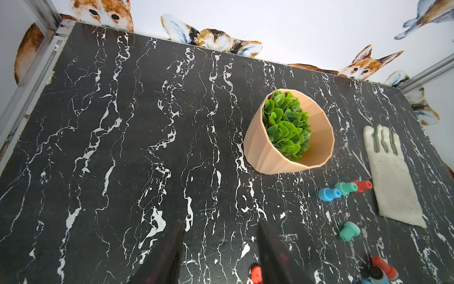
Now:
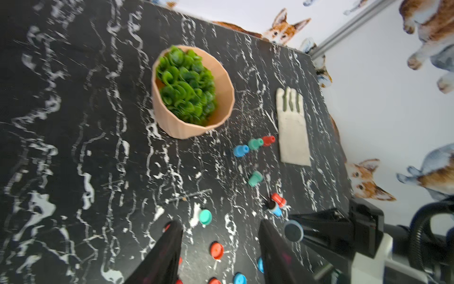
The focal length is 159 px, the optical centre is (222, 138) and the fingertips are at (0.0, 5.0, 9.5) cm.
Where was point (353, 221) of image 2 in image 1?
out of view
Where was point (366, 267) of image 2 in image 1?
out of view
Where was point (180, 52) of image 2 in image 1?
[282, 94]
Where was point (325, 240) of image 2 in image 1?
out of view
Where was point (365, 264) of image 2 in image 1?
out of view
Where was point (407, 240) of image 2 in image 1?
out of view
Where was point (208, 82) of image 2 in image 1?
[305, 121]
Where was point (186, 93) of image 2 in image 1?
[288, 131]
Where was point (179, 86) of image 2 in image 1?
[283, 126]
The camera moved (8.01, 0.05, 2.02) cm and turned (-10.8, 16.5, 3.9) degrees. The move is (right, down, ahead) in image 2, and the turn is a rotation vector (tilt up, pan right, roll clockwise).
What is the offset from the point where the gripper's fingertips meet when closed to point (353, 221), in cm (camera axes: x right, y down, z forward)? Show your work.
In image 1: out of view, so can't triangulate
Estimated depth ≈ 19.9 cm
Right of the camera ≈ 16.5 cm
Down from the camera ≈ 9.8 cm
Offset = (right, down, depth) - fingertips = (16.5, 9.8, 19.9) - (0.0, 5.0, 9.5) = (16.5, 4.8, 10.4) cm
Between the fingers? no
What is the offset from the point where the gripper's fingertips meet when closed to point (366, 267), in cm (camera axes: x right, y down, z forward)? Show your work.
In image 1: out of view, so can't triangulate
Estimated depth ≈ 13.8 cm
Right of the camera ≈ 12.6 cm
Down from the camera ≈ 10.5 cm
Offset = (right, down, depth) - fingertips = (12.6, 10.5, 13.8) - (0.0, 5.0, 9.5) = (12.6, 5.5, 4.3) cm
Between the fingers? no
